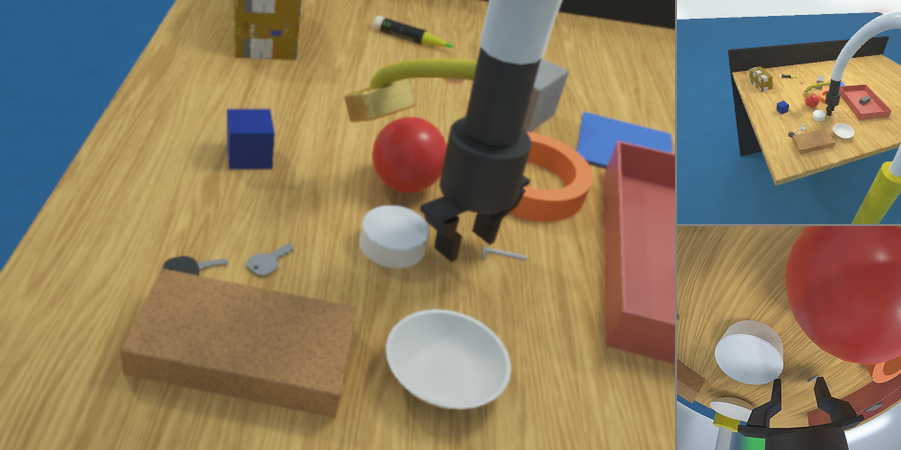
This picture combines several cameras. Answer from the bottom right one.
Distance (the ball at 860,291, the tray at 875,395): 199 millimetres
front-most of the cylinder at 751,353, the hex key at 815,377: The cylinder
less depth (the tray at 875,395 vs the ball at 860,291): The ball
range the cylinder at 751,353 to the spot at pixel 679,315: 85 millimetres
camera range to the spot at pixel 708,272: 61 millimetres
